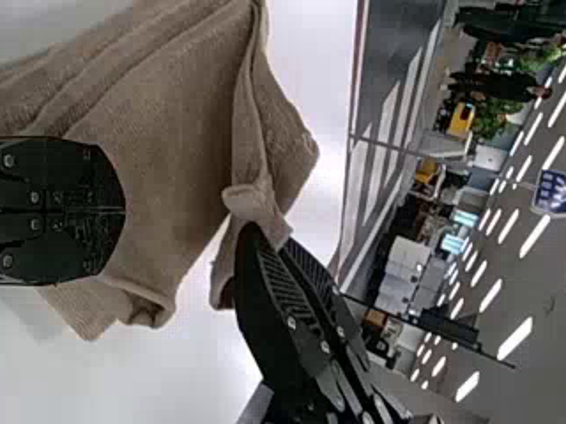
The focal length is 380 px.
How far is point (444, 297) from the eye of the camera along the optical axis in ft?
26.824

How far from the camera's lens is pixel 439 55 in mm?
6441

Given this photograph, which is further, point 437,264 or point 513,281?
point 437,264

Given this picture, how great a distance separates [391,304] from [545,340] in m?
3.788

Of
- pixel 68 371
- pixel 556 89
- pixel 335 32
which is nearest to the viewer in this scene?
pixel 68 371

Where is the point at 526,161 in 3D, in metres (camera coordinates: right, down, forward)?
(4.605, -0.960, 7.608)

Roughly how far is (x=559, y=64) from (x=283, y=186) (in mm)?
9339

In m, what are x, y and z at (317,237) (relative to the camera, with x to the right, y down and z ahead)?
(0.064, 0.049, 0.739)

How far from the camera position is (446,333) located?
4737mm

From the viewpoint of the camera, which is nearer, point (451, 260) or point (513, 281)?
point (513, 281)

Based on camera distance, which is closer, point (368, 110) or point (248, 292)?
point (248, 292)

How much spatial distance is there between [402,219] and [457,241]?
114.6 centimetres

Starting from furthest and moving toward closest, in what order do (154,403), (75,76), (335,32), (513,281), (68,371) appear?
(513,281) > (335,32) > (154,403) > (68,371) > (75,76)

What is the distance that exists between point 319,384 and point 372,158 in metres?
4.762

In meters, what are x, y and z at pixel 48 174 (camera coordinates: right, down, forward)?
(-0.085, -0.014, 0.132)

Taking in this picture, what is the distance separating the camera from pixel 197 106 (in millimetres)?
247

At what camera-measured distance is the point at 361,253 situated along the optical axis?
6.469 m

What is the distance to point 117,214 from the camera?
0.568 feet

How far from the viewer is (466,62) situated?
24.400ft

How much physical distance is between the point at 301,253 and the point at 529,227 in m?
7.221

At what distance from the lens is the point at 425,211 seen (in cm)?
831.4

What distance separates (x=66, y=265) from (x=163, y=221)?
0.104 meters

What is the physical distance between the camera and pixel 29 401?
23.8 centimetres
